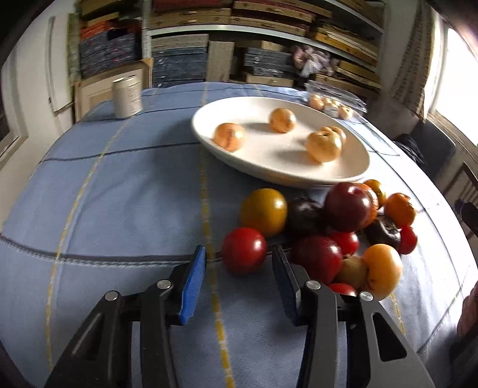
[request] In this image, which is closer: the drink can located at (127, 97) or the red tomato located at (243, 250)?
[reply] the red tomato
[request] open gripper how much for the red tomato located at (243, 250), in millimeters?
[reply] 30 mm
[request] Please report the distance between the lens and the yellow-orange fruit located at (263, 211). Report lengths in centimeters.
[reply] 12.8 cm
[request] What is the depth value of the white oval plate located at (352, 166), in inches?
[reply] 8.4 in
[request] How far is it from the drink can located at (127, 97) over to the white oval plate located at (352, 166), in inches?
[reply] 16.5 in
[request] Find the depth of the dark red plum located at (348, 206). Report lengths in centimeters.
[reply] 11.6 cm
